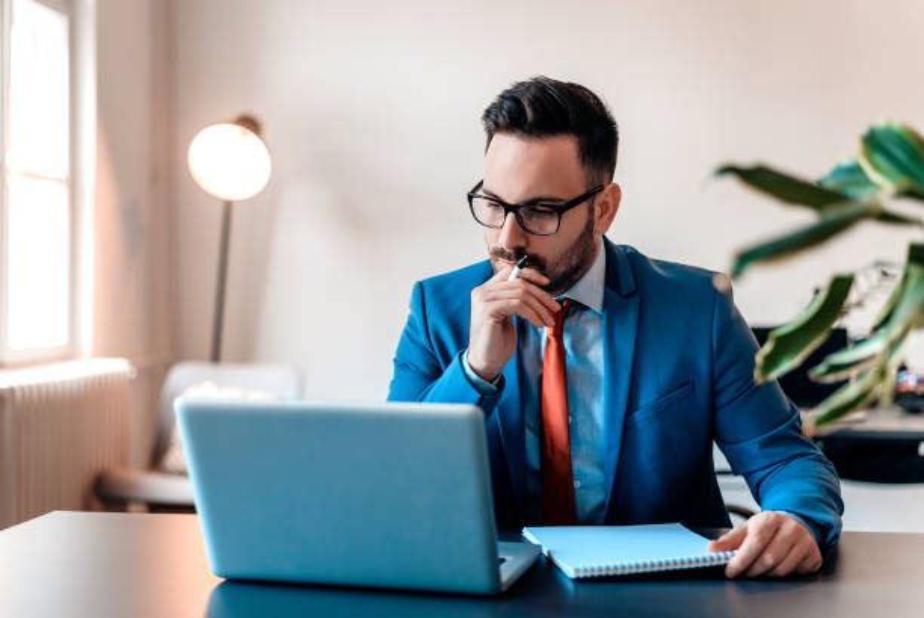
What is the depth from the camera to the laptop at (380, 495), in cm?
99.7
